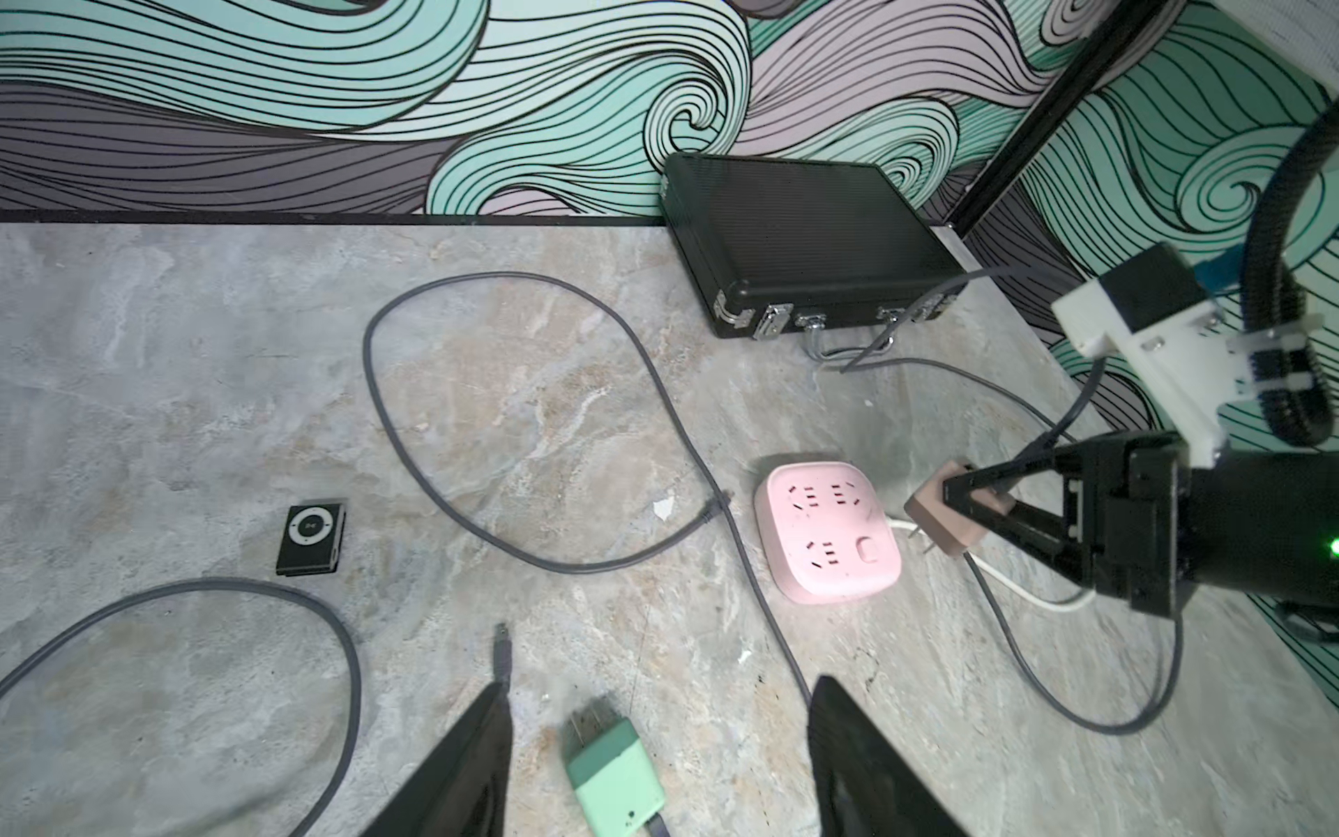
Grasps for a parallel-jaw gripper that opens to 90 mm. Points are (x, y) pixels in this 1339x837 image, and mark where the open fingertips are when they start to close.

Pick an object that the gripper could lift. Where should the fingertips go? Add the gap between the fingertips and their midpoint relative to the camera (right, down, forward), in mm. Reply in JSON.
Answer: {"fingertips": [[268, 545], [361, 538]], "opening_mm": 51, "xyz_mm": [-217, 68, 296]}

